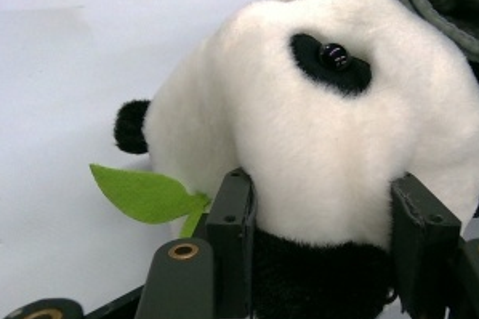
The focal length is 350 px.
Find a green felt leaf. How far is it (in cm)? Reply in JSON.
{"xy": [144, 194], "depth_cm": 11.1}
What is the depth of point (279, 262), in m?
0.08
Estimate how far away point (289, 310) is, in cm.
7.7
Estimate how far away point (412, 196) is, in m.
0.08
